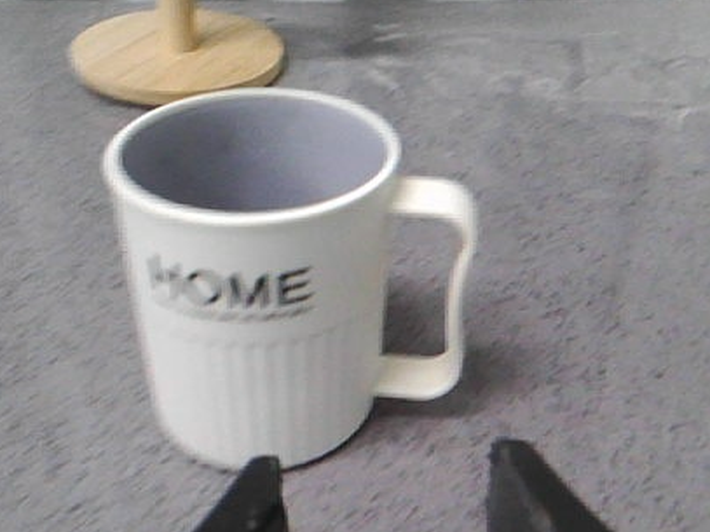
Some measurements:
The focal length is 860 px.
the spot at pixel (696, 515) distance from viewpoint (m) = 0.26
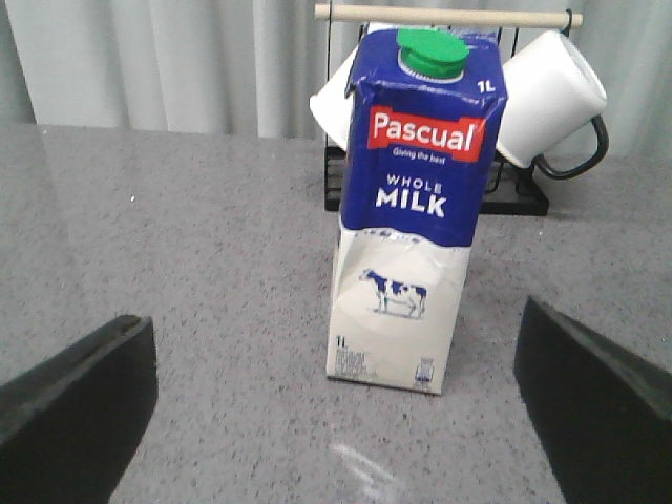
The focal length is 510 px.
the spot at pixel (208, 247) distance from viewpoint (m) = 0.46
